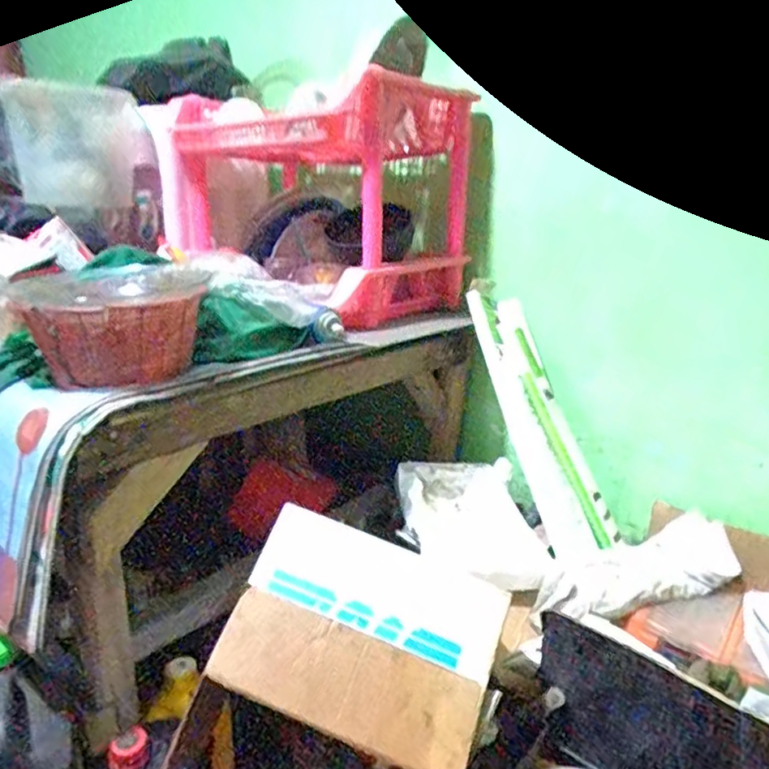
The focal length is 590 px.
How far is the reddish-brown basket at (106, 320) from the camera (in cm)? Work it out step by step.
Opposite edges: (9, 304), (206, 290)
Actual size ≈ 22.6 cm
Size in the image = √((206 - 9)² + (304 - 290)²) = 197 px
Depth = focal length × actual size / size in the image = 590 × 22.6 / 197 = 67.7 cm
